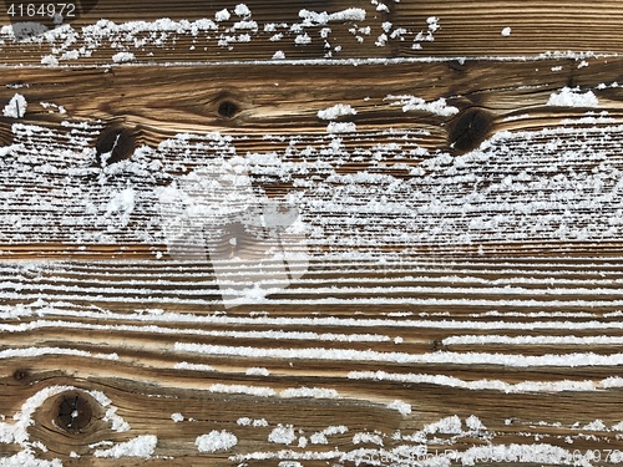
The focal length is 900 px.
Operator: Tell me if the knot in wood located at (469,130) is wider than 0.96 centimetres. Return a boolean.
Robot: true
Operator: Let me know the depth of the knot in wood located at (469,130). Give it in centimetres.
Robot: Maybe 60.0 centimetres.
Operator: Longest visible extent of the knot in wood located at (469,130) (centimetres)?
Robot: 3.3 centimetres.
